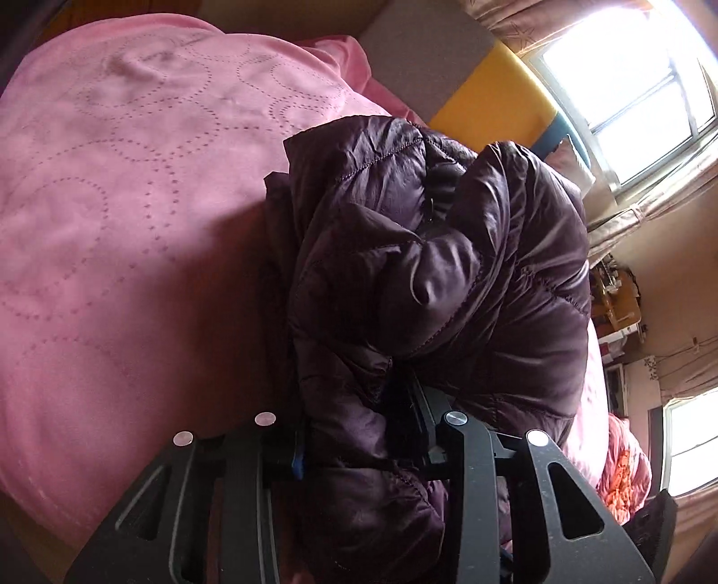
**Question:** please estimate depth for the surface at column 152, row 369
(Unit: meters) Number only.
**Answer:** 0.112

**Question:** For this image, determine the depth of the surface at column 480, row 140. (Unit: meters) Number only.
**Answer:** 0.881

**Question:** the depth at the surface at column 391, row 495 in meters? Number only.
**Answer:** 0.083

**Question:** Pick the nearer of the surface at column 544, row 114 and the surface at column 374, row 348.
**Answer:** surface at column 374, row 348

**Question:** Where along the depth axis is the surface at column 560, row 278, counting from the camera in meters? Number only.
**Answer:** 0.113

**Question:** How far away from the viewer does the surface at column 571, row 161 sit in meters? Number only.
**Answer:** 0.787

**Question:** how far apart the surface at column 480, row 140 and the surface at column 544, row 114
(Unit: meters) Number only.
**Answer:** 0.357

